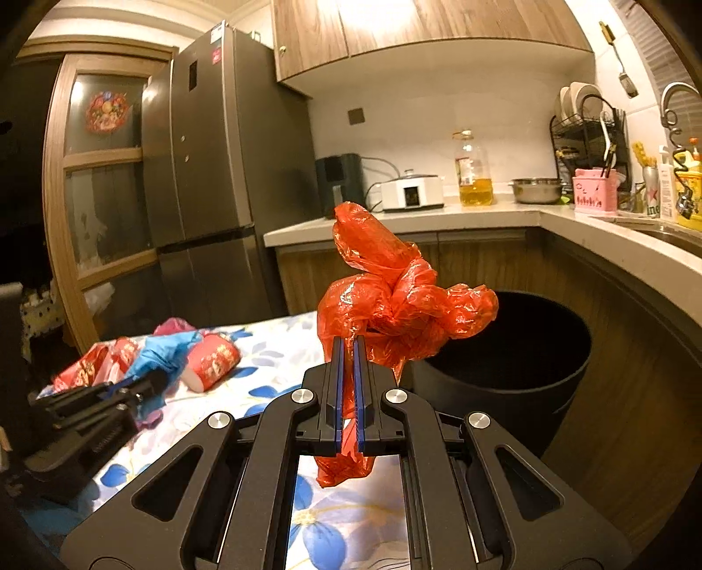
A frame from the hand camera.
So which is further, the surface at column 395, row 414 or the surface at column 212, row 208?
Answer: The surface at column 212, row 208 is the farther one.
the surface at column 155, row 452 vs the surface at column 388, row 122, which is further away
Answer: My answer is the surface at column 388, row 122.
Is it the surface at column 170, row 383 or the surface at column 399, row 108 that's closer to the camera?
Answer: the surface at column 170, row 383
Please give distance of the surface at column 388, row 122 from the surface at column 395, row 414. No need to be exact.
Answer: Roughly 142 centimetres in a straight line.
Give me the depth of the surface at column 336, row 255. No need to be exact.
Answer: The camera is 93 centimetres from the surface at column 336, row 255.
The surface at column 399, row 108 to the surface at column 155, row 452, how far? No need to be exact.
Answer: Just about 152 centimetres.
